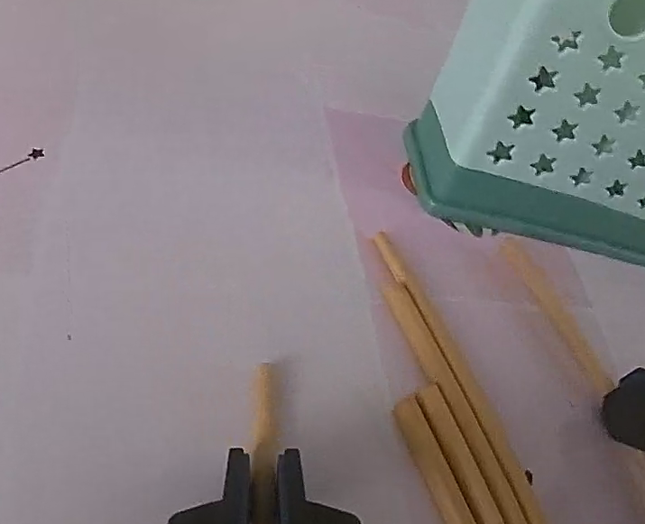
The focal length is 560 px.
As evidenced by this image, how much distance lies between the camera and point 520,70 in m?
0.157

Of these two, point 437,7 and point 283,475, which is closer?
point 283,475

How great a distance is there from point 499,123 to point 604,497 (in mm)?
124

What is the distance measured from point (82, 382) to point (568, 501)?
0.142m

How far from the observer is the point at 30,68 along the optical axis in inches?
8.08

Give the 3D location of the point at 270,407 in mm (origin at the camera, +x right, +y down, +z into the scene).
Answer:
(-13, 37, 137)

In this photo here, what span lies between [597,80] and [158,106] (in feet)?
0.523

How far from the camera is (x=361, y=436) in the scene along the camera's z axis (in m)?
0.139

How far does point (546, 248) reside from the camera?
0.211 meters

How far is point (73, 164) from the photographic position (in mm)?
175

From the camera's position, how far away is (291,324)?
0.511 feet

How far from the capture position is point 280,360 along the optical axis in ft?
0.484

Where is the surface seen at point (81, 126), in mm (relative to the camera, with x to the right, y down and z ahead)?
(-87, -52, 188)

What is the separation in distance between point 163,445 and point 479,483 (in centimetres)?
8.3

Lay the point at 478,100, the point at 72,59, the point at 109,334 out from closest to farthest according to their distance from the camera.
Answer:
the point at 109,334 < the point at 478,100 < the point at 72,59

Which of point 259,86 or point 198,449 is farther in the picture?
point 259,86

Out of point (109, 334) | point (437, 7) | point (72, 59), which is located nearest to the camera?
point (109, 334)

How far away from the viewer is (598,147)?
7.18 inches

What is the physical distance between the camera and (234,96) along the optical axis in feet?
0.722

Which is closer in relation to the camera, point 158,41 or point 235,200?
point 235,200

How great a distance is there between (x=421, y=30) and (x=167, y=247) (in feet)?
0.768

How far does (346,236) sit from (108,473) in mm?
106

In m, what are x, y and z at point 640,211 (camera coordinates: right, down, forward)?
(0.133, -0.025, 0.203)
